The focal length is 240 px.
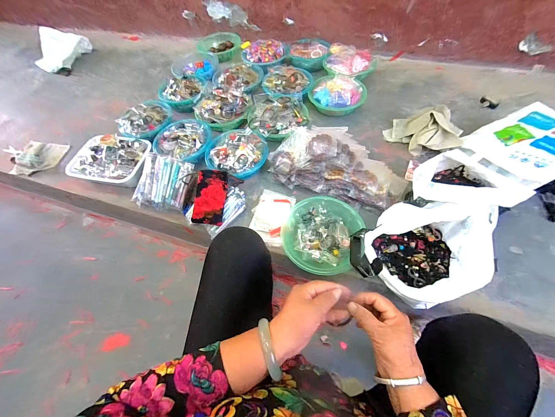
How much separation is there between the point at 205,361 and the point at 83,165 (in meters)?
0.931

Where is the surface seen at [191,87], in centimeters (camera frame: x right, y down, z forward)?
(-38.6, -54.6, 107.2)

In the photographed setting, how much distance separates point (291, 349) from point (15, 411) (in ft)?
3.628

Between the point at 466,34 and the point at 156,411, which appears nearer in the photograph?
the point at 156,411

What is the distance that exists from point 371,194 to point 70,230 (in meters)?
1.255

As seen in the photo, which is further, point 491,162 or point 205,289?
point 491,162

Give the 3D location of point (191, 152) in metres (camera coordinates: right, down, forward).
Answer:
(-0.319, -0.209, 0.882)

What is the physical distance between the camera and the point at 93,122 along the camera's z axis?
1.124 meters

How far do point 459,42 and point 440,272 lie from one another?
3.880 ft

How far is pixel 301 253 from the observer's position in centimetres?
71.6

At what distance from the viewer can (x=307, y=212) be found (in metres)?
0.743

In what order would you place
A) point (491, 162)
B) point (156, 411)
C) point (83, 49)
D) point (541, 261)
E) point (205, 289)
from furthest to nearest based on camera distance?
1. point (83, 49)
2. point (491, 162)
3. point (541, 261)
4. point (205, 289)
5. point (156, 411)

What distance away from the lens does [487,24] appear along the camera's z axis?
1063mm

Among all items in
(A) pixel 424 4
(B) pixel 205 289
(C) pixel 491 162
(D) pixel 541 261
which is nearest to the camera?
(B) pixel 205 289

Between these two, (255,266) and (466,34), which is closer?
(255,266)

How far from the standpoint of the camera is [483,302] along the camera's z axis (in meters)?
0.623

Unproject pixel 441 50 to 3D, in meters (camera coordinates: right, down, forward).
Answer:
(0.814, -0.779, 1.176)

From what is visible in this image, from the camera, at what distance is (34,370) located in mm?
821

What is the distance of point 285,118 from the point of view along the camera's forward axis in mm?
919

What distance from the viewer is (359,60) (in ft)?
3.401

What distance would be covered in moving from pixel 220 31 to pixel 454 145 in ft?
4.630

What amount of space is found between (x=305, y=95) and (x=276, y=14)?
1.898ft

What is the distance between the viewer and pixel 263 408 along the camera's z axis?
0.240 metres
